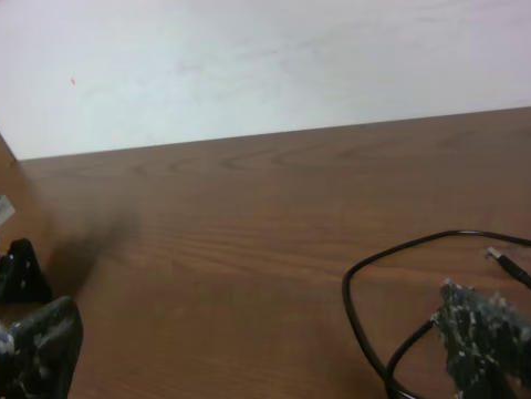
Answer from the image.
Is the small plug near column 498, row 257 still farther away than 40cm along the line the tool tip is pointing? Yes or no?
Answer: No
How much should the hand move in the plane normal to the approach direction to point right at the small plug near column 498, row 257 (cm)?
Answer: Right 20.4cm, down 9.6cm
